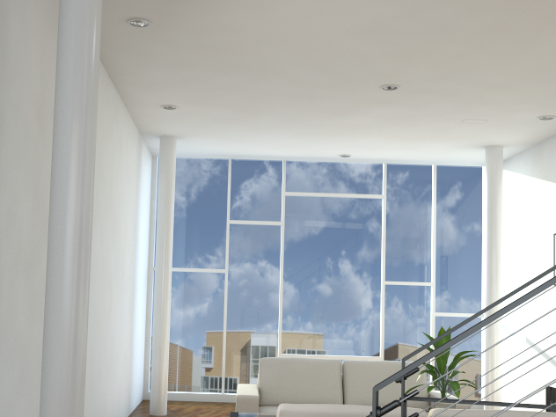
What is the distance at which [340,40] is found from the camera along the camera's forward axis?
425 centimetres

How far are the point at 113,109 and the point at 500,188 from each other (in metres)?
3.49

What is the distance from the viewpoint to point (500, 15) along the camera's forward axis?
3884mm

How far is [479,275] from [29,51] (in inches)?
229

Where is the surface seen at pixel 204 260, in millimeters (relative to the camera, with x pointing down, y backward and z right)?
(521, -7718, -732)

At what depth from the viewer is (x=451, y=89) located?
5187 millimetres

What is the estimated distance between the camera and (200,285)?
303 inches

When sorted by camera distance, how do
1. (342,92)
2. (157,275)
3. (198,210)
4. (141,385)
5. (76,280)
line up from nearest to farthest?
(76,280)
(342,92)
(157,275)
(141,385)
(198,210)

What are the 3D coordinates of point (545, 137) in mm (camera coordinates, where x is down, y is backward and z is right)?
(-576, -6593, 2182)

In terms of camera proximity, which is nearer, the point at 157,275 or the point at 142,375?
the point at 157,275

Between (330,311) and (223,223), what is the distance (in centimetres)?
137

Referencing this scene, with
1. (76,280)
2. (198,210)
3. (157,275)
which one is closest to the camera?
(76,280)

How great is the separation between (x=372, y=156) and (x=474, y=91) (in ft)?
7.73

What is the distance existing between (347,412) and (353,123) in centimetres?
332

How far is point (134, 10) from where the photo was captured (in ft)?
12.6

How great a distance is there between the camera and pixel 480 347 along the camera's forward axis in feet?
25.6

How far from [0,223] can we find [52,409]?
686mm

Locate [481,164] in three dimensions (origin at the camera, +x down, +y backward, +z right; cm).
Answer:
(-43, -789, 200)

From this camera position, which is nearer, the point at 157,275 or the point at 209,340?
the point at 157,275

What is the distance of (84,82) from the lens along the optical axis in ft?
8.69

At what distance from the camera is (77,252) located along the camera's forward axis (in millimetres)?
2582

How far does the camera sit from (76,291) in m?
2.57
